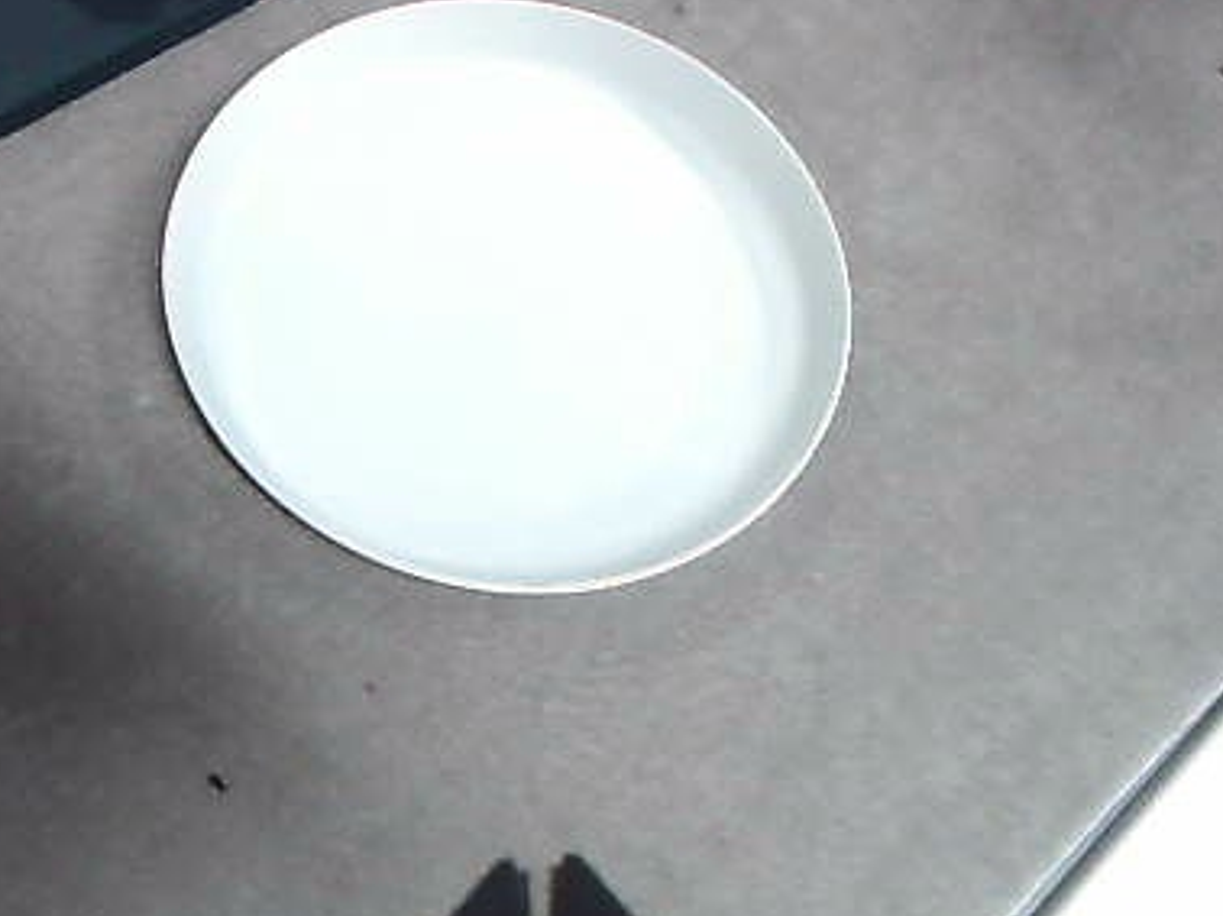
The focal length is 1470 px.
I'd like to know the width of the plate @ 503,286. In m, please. Approximately 0.189 m.
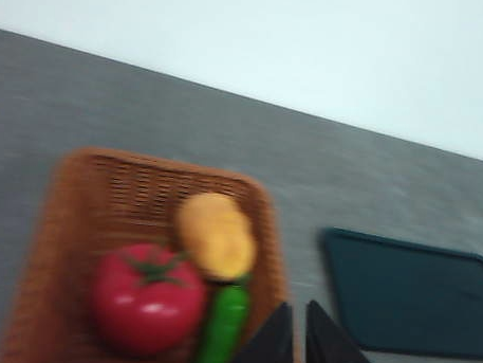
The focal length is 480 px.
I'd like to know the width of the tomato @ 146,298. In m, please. Approximately 0.081 m.
